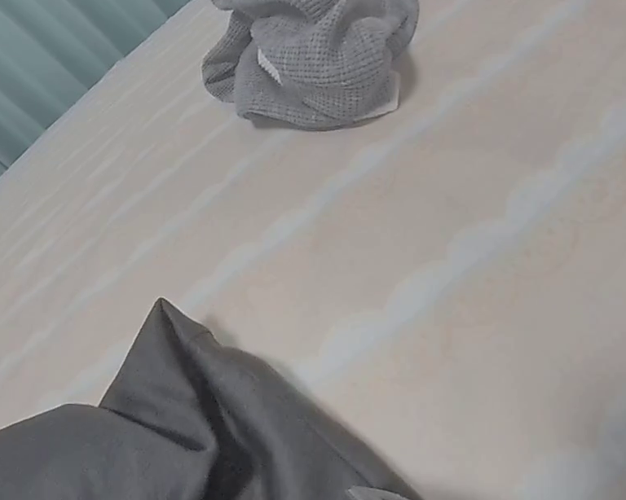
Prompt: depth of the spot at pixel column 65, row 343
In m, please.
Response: 0.236 m

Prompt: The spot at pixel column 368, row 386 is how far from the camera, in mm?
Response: 142 mm

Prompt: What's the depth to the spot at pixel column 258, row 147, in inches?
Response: 11.0 in

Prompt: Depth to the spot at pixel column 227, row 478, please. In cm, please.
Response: 13.1 cm

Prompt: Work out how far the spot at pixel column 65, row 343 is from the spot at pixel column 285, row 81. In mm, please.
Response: 216 mm

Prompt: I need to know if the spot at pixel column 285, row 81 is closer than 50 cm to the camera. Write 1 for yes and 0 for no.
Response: 1

